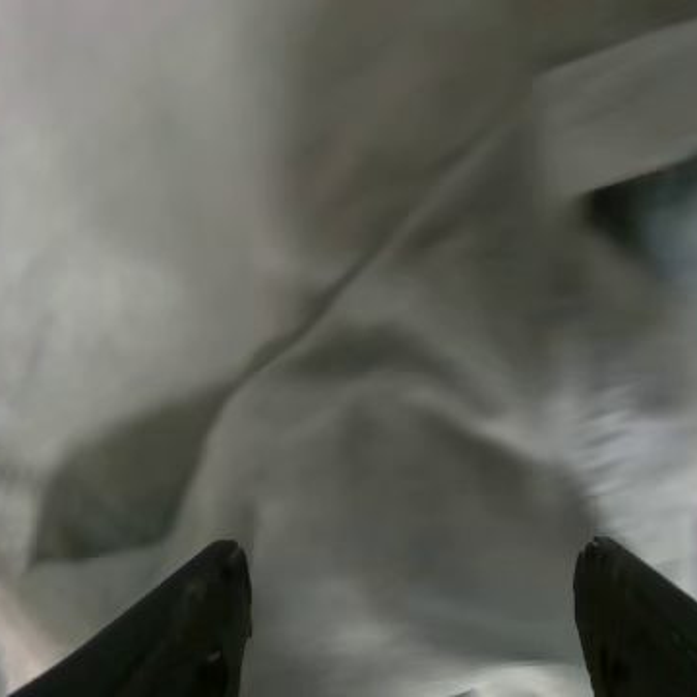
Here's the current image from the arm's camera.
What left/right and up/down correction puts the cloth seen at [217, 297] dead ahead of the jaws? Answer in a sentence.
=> Centering the claw on the cloth seen at [217, 297] means moving it 4.2 centimetres to the left and 2.2 centimetres up.
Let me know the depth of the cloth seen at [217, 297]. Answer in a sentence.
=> In this image, the depth of the cloth seen at [217, 297] is roughly 13.7 centimetres.
